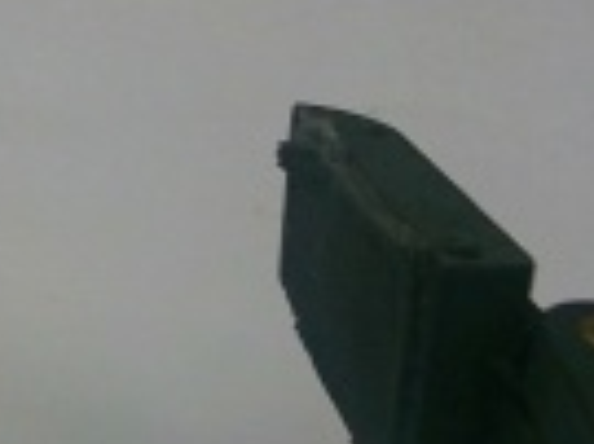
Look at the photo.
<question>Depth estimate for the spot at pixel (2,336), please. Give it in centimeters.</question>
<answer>roughly 22.1 centimeters</answer>
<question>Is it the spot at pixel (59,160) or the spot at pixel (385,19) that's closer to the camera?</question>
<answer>the spot at pixel (59,160)</answer>
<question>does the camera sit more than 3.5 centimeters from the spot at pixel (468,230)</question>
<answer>yes</answer>
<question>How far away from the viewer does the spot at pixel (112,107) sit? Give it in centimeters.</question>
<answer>roughly 27.4 centimeters</answer>
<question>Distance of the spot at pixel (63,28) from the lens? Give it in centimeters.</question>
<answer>roughly 29.4 centimeters</answer>
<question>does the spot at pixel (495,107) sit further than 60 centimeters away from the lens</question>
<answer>no</answer>
